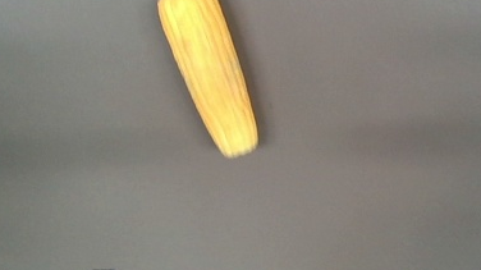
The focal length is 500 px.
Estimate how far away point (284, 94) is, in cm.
46.8
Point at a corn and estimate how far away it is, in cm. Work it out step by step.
Position in the image: (191, 17)
Edges: (184, 79), (237, 60)
Span in pixels = sqrt((237 - 184)**2 + (79 - 60)**2) = 56 px
Physical span ~ 4.8 cm
Depth = focal length * physical span / span in pixels = 500 * 4.8 / 56 = 42.9 cm
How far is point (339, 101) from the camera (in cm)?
46.9
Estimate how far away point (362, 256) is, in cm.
52.1
